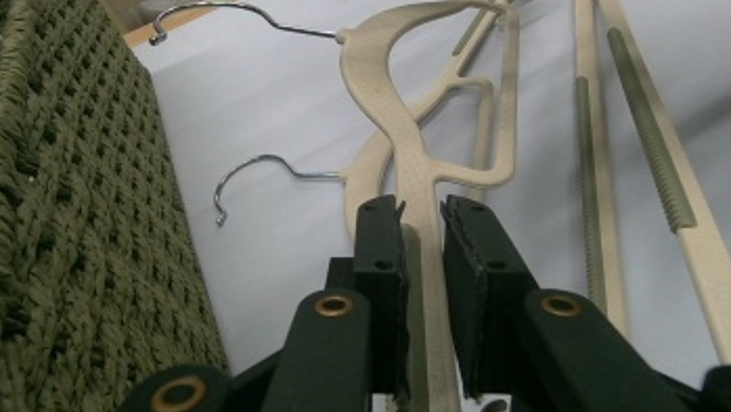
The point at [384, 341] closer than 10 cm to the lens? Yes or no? yes
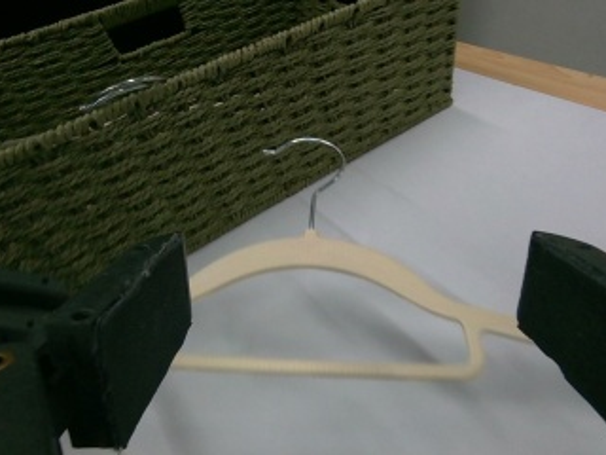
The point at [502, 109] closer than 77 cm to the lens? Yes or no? yes
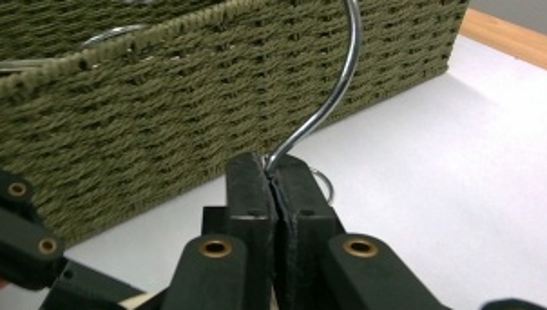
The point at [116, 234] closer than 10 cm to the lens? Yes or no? no
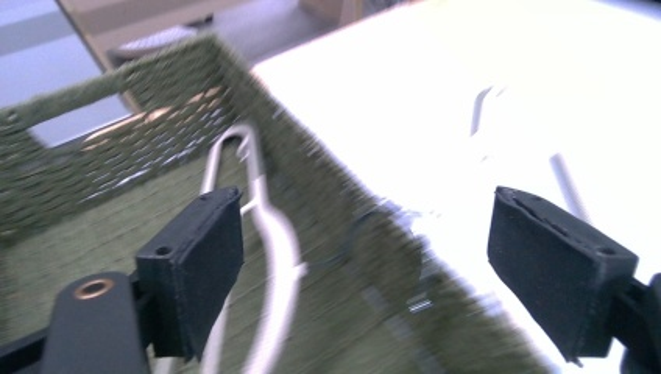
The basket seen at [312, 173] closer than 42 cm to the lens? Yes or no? yes
